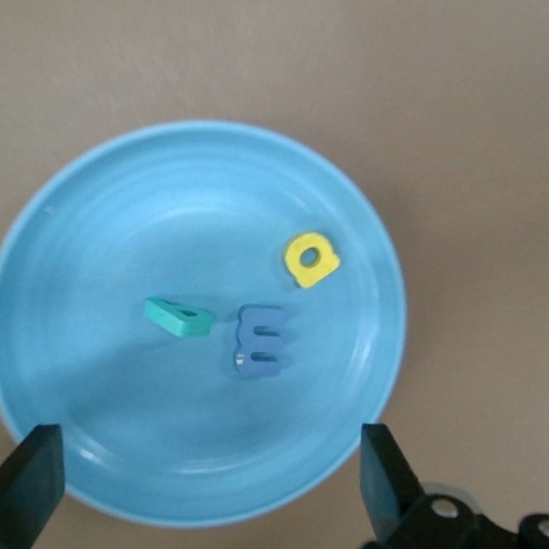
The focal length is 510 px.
How far does the hand have to reach forward to get level with the yellow letter located at (309, 260), in mm?
~100 millimetres
Distance and direction, both horizontal and vertical, from the gripper's aim to the blue plate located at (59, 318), in mm?
79 millimetres to the left and 20 millimetres up
distance camera the teal letter located at (176, 316)
(in mm)
~233 millimetres
